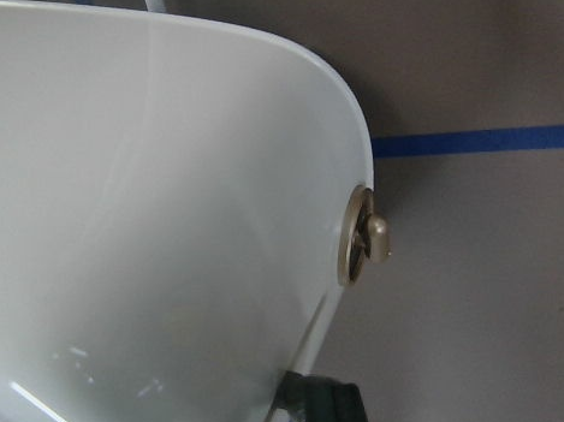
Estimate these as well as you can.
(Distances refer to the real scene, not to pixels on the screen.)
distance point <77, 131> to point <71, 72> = 3.3 cm
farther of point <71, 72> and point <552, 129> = point <552, 129>
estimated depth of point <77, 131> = 15.8 cm
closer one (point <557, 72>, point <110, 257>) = point <110, 257>
